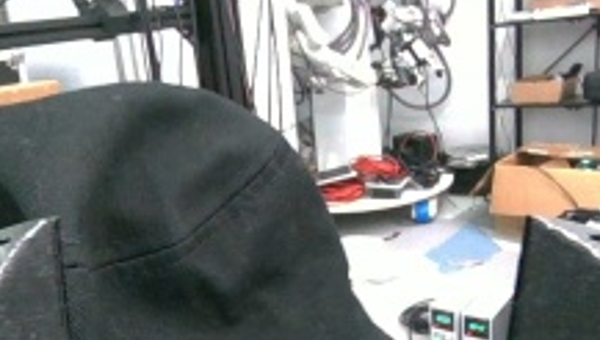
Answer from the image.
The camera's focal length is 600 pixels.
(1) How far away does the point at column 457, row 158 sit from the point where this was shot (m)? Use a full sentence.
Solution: From the lens, the point at column 457, row 158 is about 3.37m away.
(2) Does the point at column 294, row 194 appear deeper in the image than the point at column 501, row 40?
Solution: No.
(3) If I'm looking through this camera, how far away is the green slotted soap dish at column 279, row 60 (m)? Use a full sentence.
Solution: The camera can't see the green slotted soap dish from here.
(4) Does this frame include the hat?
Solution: Yes.
